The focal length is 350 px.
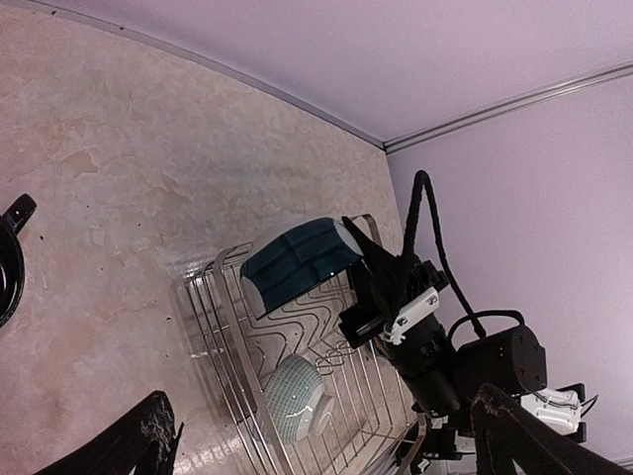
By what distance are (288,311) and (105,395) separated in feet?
0.934

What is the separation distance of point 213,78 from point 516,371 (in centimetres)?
52.5

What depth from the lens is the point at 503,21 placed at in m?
0.471

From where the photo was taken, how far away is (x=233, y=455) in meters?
0.359

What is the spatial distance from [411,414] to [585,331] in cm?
48.9

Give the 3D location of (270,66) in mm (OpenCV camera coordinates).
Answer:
(-82, -298, 556)

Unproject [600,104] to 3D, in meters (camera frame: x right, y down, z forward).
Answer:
(0.734, -0.347, 0.649)

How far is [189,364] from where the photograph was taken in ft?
1.154

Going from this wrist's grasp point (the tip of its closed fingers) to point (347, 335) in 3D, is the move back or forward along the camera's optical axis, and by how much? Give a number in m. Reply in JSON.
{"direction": "forward", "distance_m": 0.196}

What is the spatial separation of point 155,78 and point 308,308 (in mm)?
399

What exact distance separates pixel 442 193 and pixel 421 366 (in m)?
0.731

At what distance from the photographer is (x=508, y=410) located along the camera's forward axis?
7.4cm

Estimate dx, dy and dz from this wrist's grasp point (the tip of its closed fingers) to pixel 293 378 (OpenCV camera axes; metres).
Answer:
(-0.026, 0.090, 0.238)

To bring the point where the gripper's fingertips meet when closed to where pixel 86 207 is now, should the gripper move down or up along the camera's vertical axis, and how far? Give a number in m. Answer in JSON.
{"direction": "up", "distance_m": 0.082}

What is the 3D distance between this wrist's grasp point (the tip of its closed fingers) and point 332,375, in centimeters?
48.3

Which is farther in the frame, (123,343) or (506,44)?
(506,44)

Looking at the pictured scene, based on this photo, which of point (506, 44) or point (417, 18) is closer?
point (417, 18)

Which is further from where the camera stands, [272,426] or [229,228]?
[229,228]

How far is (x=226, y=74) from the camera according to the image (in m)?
0.503

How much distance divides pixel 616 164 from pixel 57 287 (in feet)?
3.544

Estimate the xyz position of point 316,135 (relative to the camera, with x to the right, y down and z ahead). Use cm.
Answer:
(-0.3, -20.3, 66.9)

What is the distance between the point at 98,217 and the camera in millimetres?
305

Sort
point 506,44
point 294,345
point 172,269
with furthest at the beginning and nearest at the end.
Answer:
point 506,44 > point 294,345 > point 172,269

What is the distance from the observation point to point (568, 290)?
0.713m

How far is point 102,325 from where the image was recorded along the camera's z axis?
0.934 feet

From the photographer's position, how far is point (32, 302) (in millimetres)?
233

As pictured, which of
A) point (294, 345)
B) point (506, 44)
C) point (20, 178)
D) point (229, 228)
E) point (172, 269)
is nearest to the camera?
point (20, 178)
